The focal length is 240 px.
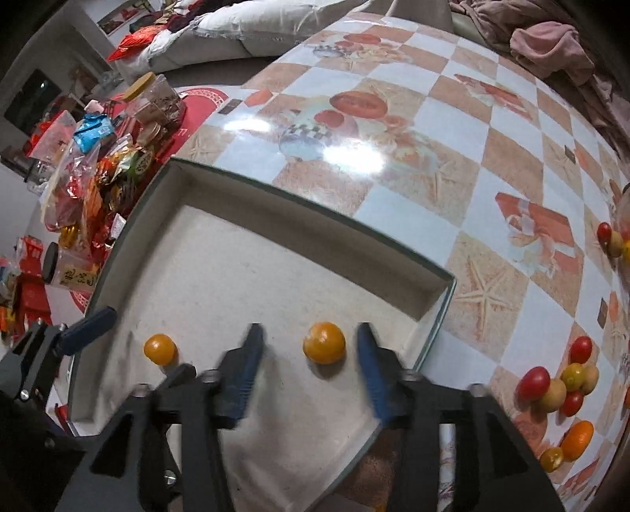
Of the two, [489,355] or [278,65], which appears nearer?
[489,355]

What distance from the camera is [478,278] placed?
0.414 feet

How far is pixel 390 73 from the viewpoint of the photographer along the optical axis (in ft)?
0.603

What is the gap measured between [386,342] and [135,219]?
0.647 ft

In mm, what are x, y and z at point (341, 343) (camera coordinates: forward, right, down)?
(115, 16, 37)

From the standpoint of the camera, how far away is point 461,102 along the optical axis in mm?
160

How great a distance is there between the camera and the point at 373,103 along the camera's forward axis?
174 millimetres

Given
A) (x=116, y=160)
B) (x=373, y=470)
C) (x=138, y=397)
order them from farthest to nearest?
(x=116, y=160) > (x=373, y=470) > (x=138, y=397)

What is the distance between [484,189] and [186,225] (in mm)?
231

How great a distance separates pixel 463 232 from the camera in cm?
13.4

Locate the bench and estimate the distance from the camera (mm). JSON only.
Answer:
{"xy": [473, 157], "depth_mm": 145}

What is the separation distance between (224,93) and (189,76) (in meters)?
1.366

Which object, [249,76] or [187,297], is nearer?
[187,297]

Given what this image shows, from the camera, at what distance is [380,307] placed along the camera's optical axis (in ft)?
0.435

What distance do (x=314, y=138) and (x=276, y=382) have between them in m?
0.177

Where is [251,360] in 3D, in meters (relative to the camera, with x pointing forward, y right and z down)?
(0.095, -0.024, 0.038)

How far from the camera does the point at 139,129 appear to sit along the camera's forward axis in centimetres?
55.3

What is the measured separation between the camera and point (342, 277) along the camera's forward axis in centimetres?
14.1
